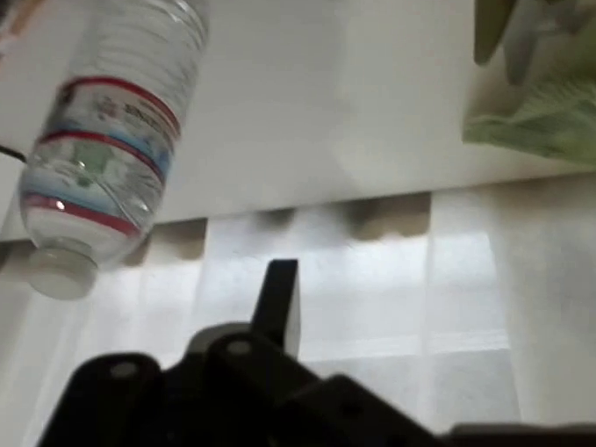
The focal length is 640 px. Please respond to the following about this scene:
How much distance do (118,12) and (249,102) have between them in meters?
0.13

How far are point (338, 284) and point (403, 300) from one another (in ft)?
0.19

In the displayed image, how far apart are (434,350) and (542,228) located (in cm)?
12.4

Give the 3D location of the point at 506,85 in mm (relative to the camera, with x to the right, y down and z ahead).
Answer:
(139, -92, 417)

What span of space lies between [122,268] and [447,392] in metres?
0.33

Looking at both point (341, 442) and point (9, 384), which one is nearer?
point (341, 442)

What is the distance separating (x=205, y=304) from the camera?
567 mm

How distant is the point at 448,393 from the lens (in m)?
0.45

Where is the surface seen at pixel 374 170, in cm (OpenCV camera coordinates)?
(6.1, -4.2, 50.6)

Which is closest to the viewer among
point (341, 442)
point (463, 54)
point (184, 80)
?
point (341, 442)

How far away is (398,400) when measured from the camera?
1.514 feet

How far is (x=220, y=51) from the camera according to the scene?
0.42 metres

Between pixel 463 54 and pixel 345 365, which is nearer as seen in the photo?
pixel 463 54

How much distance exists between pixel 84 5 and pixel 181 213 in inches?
8.77

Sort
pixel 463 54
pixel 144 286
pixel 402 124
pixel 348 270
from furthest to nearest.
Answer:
pixel 144 286, pixel 348 270, pixel 402 124, pixel 463 54

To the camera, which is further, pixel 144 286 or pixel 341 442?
pixel 144 286

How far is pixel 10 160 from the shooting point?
53.9 centimetres

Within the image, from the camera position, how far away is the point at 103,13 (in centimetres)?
35.6

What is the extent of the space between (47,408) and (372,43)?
1.369 ft

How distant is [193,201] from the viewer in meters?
0.57

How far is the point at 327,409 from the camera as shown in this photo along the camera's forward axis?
0.299 feet

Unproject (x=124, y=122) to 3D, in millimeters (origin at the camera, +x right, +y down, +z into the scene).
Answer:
(-81, -48, 309)

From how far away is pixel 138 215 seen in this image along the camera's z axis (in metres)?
0.30
